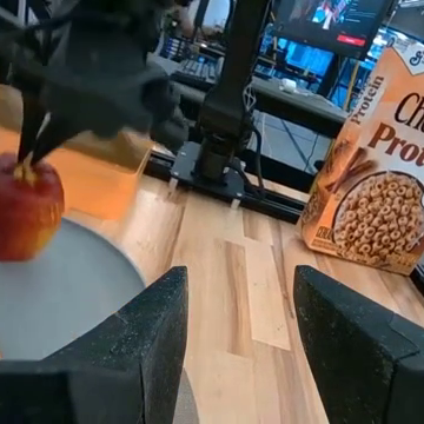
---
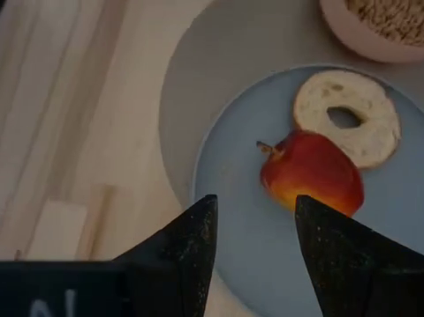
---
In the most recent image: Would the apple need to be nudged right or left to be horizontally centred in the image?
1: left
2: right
1: left
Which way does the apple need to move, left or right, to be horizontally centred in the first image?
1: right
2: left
1: right
